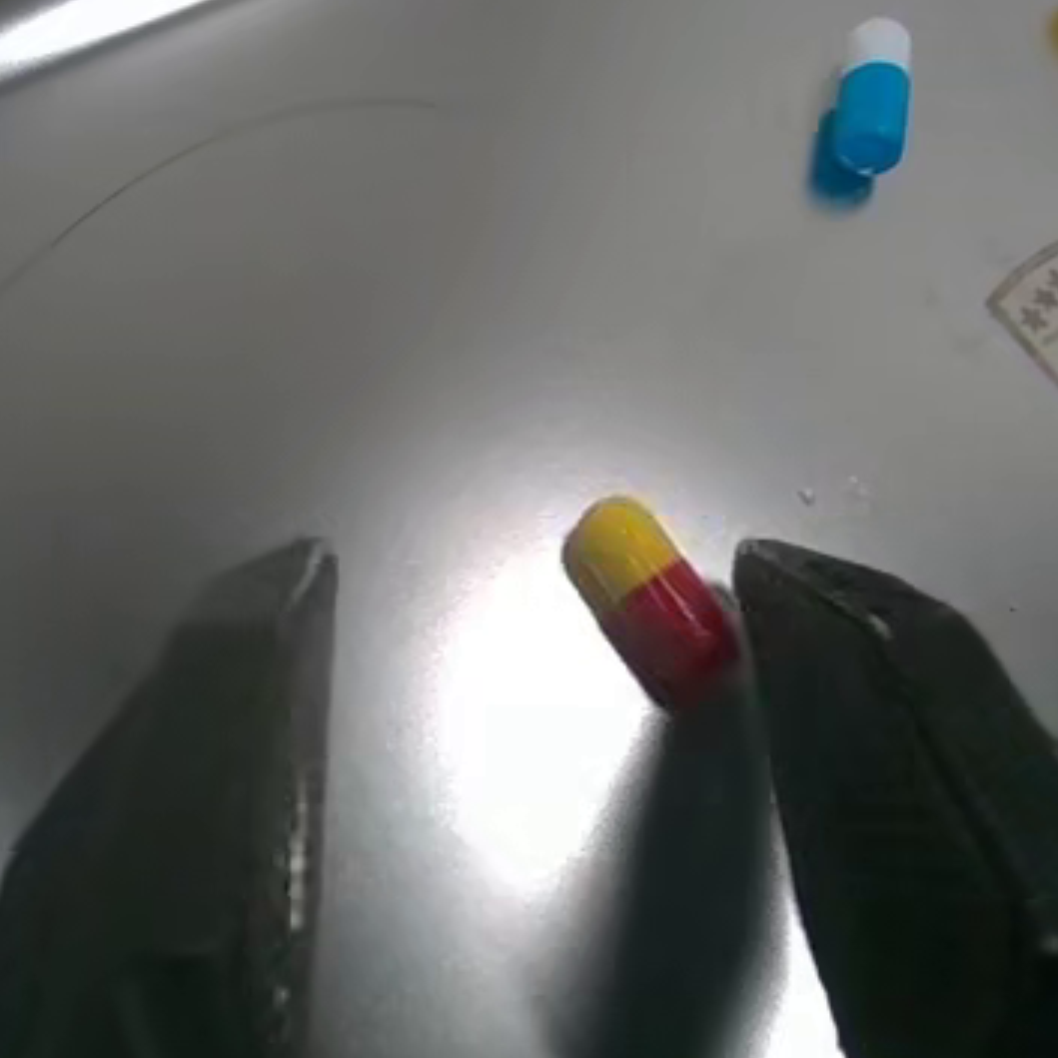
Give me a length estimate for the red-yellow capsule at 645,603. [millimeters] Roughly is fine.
19 mm
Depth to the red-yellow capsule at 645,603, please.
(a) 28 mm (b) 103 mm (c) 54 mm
(b)
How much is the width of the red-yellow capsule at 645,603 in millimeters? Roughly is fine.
10 mm
